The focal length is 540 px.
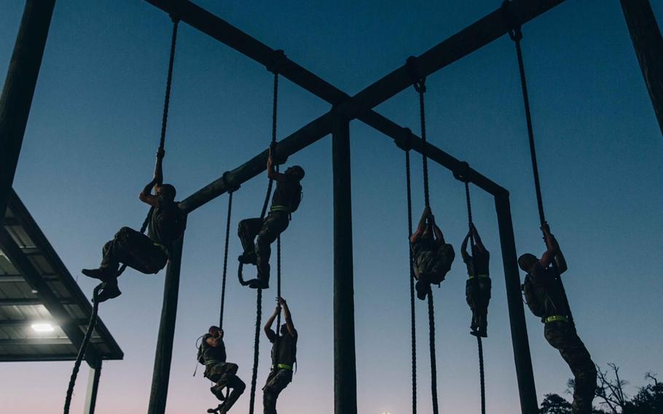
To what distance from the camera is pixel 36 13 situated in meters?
4.84

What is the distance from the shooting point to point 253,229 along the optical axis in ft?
24.4

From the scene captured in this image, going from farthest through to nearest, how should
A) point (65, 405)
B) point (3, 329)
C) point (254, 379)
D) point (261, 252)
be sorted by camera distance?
point (3, 329), point (261, 252), point (254, 379), point (65, 405)

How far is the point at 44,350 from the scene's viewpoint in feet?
44.1

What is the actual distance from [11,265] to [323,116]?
7748mm

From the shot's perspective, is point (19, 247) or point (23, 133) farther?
point (19, 247)

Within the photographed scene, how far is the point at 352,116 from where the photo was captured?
25.5 feet

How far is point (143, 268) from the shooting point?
19.5 feet

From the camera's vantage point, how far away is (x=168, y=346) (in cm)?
993

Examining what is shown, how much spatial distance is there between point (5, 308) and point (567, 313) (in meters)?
12.3

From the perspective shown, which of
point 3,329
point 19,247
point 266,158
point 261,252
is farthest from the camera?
point 3,329

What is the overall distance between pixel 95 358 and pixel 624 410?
120ft

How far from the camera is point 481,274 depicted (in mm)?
8383

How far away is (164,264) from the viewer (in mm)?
6148

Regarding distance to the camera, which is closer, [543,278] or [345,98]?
[543,278]

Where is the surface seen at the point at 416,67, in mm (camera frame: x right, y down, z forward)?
(1069, -1758, 6836)

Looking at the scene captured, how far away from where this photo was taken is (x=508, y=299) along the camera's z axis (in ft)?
31.8

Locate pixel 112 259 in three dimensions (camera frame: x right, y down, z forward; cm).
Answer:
(-226, 54, 560)

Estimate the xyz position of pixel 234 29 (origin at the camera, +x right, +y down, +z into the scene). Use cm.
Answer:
(-124, -228, 698)

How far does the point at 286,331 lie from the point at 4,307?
7.97 metres

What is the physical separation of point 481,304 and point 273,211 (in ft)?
11.3

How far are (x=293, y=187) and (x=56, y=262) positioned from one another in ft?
21.5

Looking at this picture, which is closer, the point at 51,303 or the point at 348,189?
the point at 348,189
